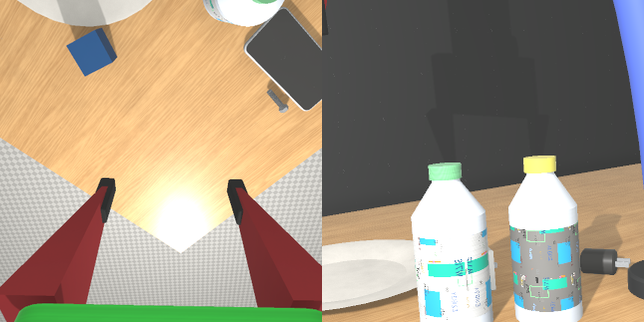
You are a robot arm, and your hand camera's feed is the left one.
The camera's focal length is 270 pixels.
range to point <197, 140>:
44.4 cm
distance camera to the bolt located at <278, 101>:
39.9 cm
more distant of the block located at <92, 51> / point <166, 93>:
Point <166, 93>
